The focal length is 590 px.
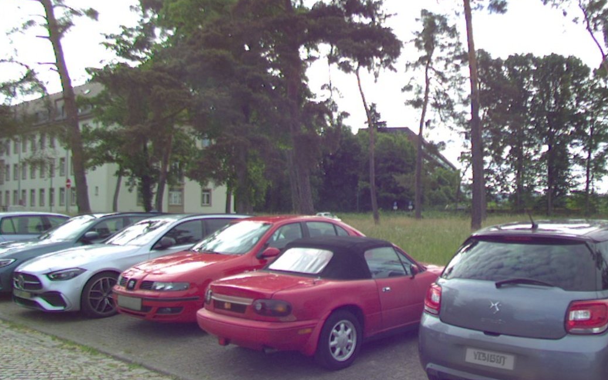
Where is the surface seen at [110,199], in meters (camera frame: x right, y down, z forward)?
(-20.59, 1.05, 65.97)

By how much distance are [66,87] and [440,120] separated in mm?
37839

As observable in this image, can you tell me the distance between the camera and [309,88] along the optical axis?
3053 centimetres

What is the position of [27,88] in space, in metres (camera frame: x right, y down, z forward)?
(-13.12, -4.74, 29.86)

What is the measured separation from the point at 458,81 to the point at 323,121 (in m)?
45.1

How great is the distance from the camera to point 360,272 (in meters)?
6.01

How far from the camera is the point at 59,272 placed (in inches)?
339

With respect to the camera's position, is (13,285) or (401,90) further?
(401,90)

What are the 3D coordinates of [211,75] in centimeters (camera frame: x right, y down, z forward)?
(-254, -314, 1696)

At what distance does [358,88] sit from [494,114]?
1640 centimetres

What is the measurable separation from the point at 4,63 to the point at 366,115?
25.0 meters

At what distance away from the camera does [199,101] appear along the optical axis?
51.7 ft

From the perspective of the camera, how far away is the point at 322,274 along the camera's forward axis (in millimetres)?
5965

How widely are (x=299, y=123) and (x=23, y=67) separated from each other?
791 inches

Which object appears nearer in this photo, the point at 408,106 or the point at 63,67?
the point at 63,67

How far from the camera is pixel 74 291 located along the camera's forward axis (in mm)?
8540

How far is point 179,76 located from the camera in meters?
17.1

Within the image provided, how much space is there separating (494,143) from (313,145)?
118ft

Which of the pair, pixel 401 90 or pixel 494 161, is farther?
pixel 401 90

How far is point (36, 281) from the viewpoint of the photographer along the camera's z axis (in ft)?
28.8

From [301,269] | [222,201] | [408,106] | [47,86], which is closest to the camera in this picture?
[301,269]

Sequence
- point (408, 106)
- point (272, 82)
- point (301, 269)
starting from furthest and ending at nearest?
1. point (408, 106)
2. point (272, 82)
3. point (301, 269)

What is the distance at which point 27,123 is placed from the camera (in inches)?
1201
